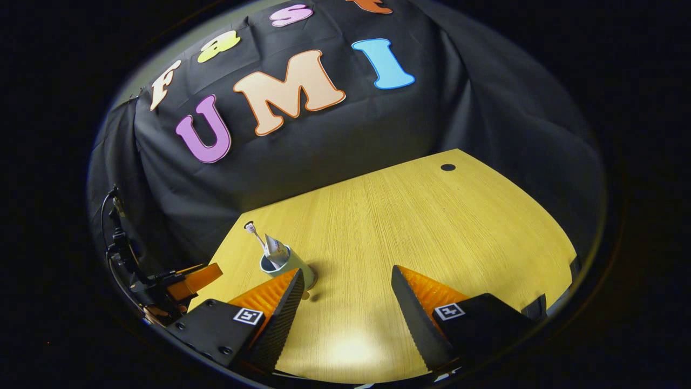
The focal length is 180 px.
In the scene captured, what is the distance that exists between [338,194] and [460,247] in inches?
17.33

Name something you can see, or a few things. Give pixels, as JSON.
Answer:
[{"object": "cup", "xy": [286, 267]}, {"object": "toothbrush", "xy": [250, 228]}]

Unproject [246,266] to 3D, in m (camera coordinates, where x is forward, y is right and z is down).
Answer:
(0.431, -0.305, 0.233)

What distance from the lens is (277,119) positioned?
519 millimetres

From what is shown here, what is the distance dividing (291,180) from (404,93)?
58.9 cm

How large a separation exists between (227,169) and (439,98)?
93.8 centimetres

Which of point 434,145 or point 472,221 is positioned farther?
point 434,145

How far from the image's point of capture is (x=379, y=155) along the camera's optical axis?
0.645 m

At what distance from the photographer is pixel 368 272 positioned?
30.1 cm

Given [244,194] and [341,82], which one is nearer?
[341,82]

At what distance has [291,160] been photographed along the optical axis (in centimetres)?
62.8

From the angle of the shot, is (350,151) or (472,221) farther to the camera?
(350,151)

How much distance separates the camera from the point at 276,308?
0.257 feet

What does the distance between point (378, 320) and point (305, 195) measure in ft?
1.903

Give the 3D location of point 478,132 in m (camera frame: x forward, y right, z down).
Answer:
(0.505, 0.545, -0.313)

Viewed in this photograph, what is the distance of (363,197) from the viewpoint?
1.749 feet

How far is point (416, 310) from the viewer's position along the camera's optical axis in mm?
75

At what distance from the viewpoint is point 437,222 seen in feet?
1.100
